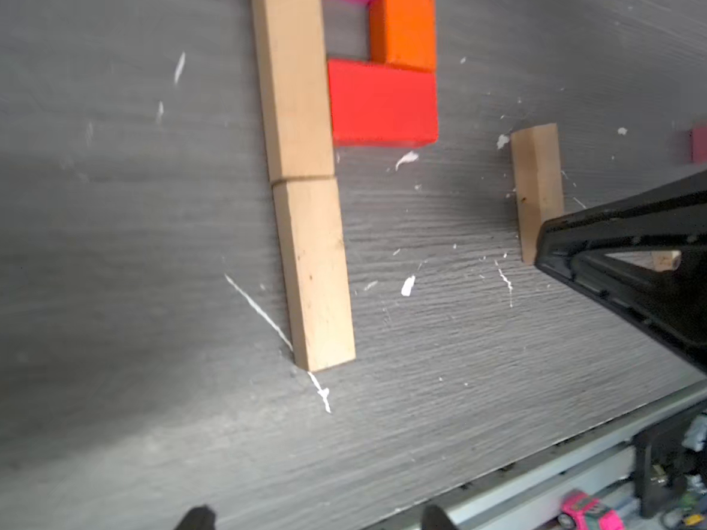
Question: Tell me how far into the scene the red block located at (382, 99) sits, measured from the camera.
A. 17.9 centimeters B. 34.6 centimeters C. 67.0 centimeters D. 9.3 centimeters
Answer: A.

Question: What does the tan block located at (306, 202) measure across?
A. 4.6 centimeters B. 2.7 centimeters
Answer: B.

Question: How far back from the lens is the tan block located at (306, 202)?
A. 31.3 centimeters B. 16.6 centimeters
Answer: B.

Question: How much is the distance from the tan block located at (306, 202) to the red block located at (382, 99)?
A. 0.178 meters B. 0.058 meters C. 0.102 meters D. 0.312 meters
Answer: B.

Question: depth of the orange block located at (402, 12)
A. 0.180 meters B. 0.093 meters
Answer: A.

